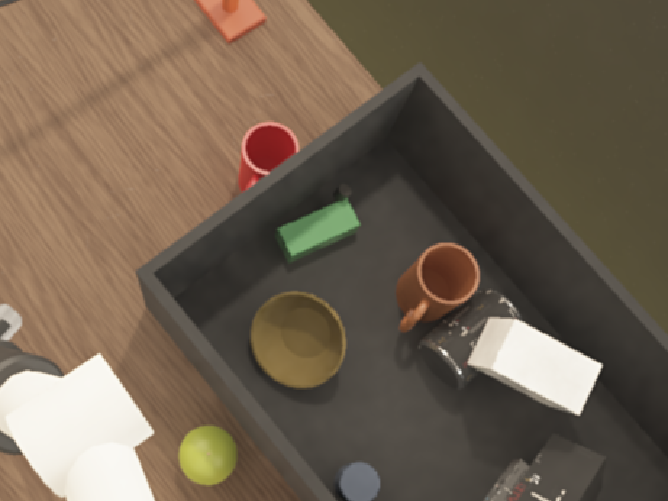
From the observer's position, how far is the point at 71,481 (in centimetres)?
42.3

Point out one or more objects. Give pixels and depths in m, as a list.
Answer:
- cylinder [357,482]: 0.882 m
- mug [441,278]: 1.012 m
- box [535,364]: 0.855 m
- block [318,230]: 0.972 m

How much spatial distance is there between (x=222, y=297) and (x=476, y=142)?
35.3 cm

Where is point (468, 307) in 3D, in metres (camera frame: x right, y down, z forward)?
(0.161, 0.069, 0.949)

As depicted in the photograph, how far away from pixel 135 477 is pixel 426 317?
0.586 meters

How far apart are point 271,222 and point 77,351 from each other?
0.285 metres

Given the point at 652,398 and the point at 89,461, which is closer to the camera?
the point at 89,461

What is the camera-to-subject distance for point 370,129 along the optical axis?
3.117 feet

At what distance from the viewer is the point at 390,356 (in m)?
0.975

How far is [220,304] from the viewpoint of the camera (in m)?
0.958

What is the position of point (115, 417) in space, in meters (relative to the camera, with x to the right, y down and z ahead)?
(-0.123, 0.094, 0.430)

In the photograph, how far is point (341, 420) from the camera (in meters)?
0.942

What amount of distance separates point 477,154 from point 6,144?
581 mm

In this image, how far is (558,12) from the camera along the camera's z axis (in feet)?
3.984

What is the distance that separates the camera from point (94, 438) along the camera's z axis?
0.427 meters

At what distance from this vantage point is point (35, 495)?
863 millimetres
